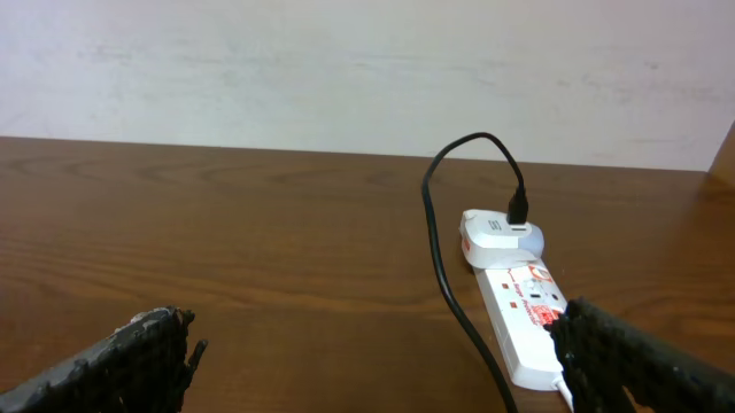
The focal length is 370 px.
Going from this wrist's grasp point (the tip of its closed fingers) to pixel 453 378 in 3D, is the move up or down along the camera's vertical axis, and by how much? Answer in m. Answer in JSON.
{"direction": "down", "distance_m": 0.092}

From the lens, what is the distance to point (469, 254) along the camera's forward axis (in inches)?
13.78

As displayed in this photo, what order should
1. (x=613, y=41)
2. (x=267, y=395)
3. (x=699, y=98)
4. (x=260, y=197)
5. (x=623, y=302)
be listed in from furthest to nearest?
(x=699, y=98), (x=613, y=41), (x=260, y=197), (x=623, y=302), (x=267, y=395)

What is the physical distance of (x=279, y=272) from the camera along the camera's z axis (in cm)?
36.6

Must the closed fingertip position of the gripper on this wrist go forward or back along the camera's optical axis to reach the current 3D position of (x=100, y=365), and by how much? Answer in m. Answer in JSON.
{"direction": "back", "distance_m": 0.026}

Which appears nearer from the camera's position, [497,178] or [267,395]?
[267,395]

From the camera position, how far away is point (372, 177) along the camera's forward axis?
0.550m

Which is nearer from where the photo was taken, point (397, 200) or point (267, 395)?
point (267, 395)

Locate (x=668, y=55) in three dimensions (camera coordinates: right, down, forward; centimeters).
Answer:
(44.1, -21.6, 53.3)

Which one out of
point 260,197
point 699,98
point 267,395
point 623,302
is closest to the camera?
point 267,395

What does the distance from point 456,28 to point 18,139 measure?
738 mm

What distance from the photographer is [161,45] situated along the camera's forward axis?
546 mm

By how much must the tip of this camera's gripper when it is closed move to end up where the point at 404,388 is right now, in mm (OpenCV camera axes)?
(29, 96, 169)

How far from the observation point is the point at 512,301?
1.012 ft

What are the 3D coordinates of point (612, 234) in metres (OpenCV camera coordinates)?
(0.298, 0.036, 0.443)

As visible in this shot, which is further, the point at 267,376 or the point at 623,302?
the point at 623,302

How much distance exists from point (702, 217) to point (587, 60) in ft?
0.864

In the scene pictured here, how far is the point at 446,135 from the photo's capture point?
608 millimetres

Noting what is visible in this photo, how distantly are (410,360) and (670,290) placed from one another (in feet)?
0.919

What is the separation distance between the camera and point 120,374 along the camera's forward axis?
7.2 cm

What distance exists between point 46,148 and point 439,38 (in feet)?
2.112

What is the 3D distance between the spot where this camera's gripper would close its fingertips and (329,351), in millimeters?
211

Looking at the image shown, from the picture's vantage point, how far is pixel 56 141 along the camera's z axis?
62.3 centimetres

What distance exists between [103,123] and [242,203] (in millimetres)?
335

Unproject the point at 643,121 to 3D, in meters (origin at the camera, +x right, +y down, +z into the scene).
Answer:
(0.442, -0.133, 0.584)

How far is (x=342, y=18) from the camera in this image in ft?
1.719

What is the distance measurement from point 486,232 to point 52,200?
0.521 m
